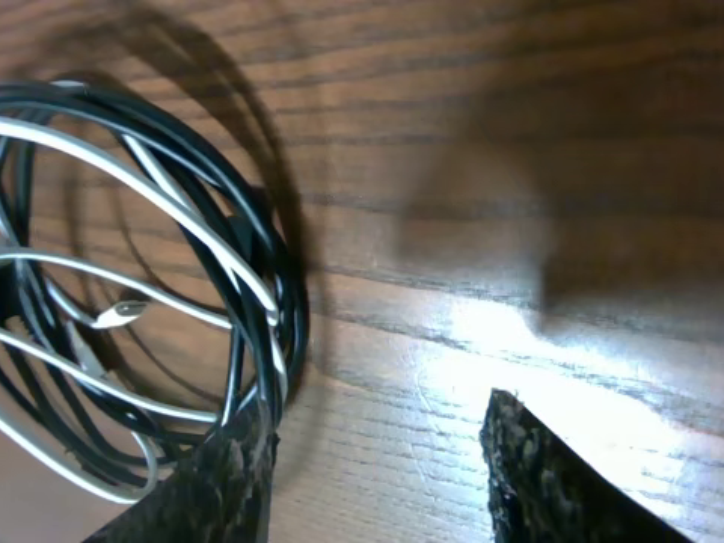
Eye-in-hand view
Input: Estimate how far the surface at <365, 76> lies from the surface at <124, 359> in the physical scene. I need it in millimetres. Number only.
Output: 150
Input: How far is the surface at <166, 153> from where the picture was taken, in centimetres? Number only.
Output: 12.1
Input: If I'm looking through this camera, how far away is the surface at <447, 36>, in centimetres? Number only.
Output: 9.8
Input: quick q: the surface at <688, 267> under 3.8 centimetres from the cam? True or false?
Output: false
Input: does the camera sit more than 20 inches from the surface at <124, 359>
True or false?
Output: false
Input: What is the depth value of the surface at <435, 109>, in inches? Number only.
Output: 4.1
